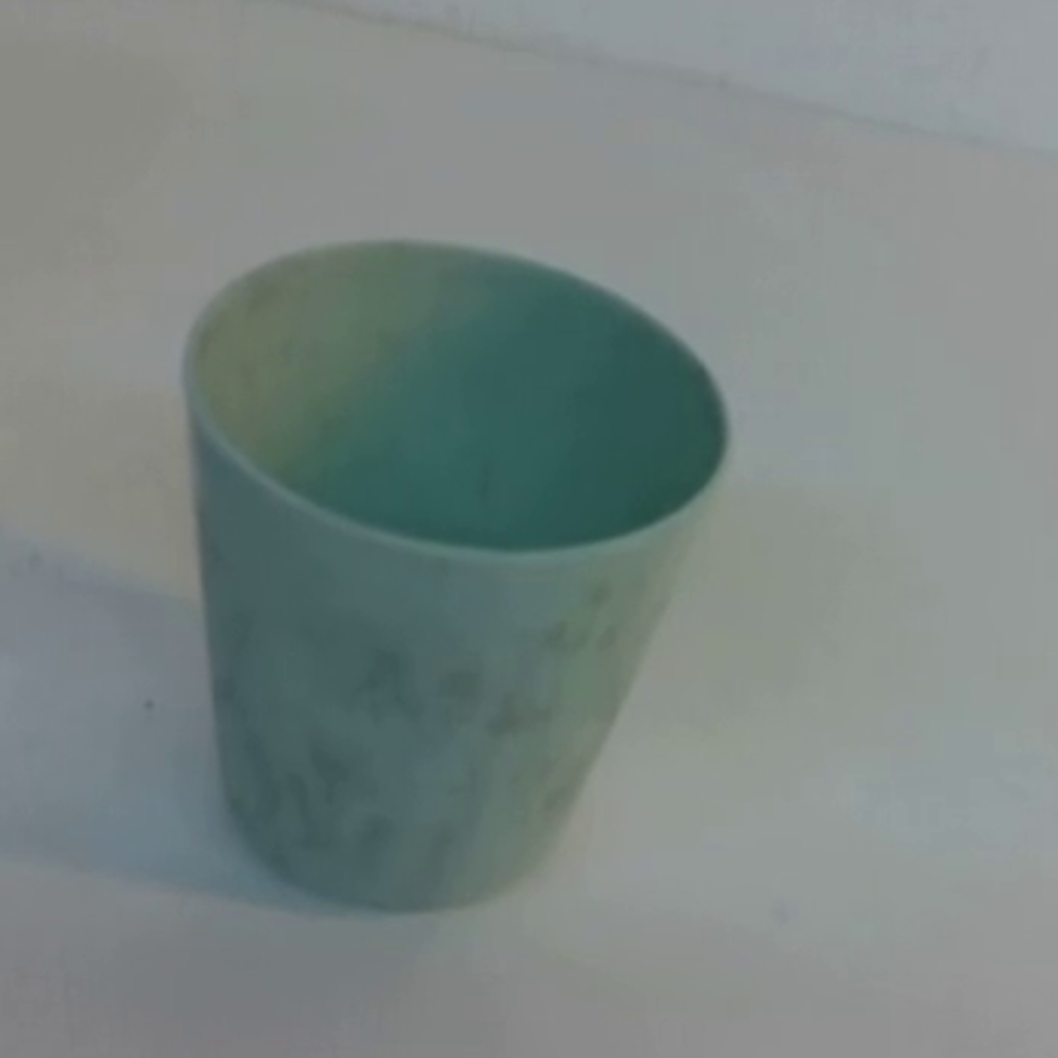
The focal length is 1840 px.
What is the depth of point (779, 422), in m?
0.445
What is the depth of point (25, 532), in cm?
36.1
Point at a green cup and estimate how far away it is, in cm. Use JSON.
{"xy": [446, 574], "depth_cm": 24.1}
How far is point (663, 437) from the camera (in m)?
0.284
